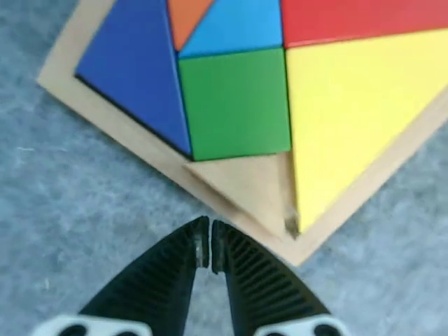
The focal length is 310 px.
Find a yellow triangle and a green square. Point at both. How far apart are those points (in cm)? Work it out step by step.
Yellow triangle: at (358, 91), depth ≈ 10.7 cm
Green square: at (235, 92), depth ≈ 10.7 cm
Offset across the image ≈ 4.2 cm
Depth offset = 10.7 − 10.7 = 0.0 cm
Distance = √(offset across the image² + depth offset²) = √(4.2² + 0.0²) = 4.2 cm
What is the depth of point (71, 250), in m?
0.139
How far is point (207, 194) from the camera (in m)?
0.122
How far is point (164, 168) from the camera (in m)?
0.118
